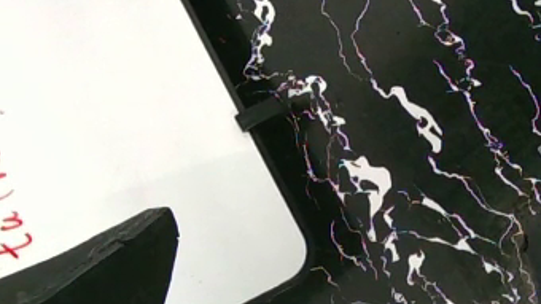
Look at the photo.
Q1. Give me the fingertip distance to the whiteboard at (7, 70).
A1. 36.7 cm

